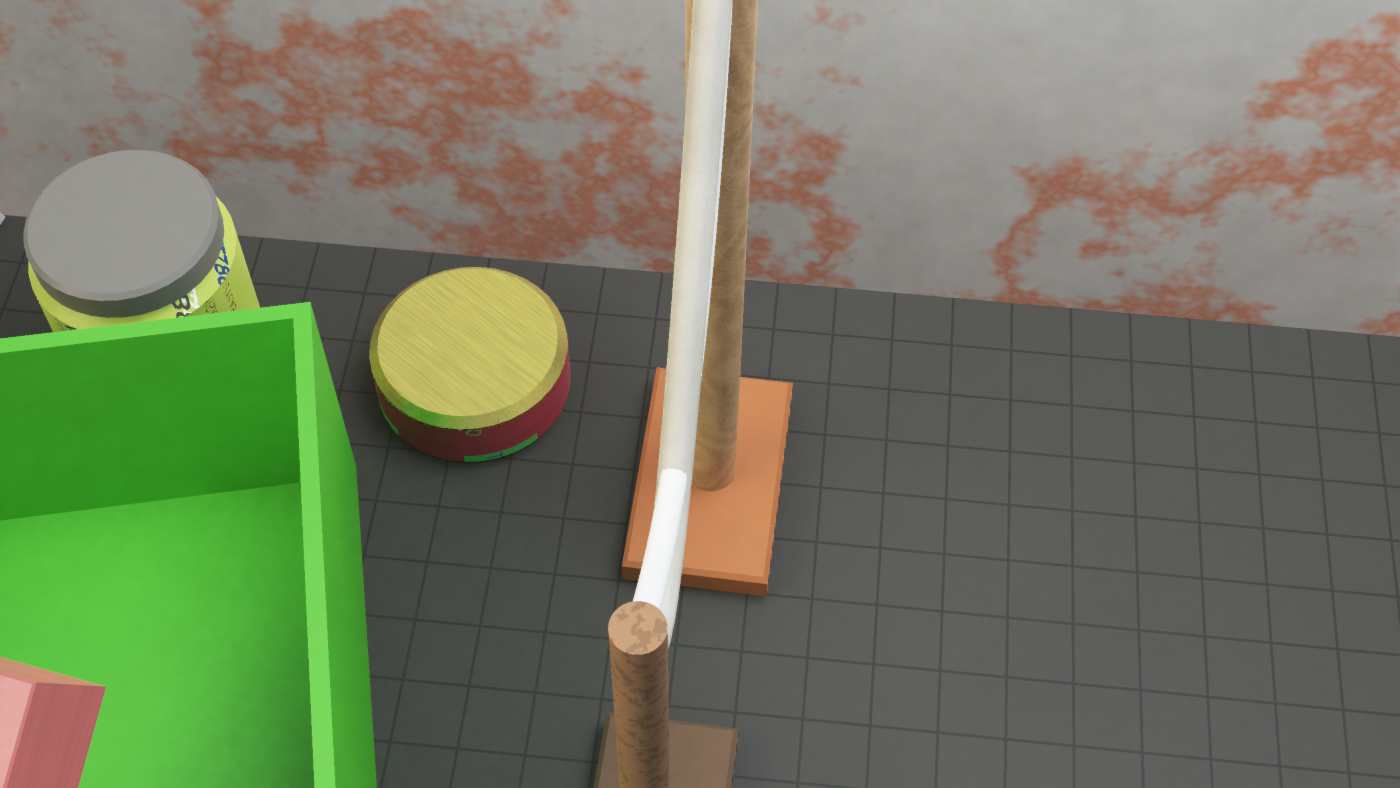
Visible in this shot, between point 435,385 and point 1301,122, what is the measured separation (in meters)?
0.632

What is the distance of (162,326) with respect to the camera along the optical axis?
0.705m

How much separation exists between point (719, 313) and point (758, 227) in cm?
63.2

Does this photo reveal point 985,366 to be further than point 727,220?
Yes

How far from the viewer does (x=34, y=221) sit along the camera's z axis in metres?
0.730

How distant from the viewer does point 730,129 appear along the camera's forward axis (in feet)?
1.966

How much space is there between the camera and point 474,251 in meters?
1.364

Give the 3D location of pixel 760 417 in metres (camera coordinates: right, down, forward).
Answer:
(0.026, 0.010, 0.809)

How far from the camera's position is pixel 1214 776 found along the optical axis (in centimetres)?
73.7

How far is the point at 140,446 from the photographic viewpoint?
76.2cm

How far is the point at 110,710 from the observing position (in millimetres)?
745

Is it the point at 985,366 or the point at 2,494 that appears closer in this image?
the point at 2,494

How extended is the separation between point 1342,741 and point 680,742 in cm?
26.3

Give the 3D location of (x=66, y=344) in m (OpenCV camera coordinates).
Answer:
(-0.236, -0.018, 0.700)

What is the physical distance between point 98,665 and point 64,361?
131 mm

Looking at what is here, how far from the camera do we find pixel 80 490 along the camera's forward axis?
782 millimetres

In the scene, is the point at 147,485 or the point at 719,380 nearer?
the point at 719,380

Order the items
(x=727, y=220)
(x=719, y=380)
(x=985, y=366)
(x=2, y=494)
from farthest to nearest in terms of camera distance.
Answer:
(x=985, y=366) > (x=2, y=494) > (x=719, y=380) > (x=727, y=220)

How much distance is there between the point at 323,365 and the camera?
0.730 metres

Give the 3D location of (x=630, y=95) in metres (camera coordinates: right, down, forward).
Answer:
(-0.045, -0.192, 1.208)

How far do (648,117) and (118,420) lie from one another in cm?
55.1

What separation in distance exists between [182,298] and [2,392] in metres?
0.076

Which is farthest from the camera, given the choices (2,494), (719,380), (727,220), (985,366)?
(985,366)
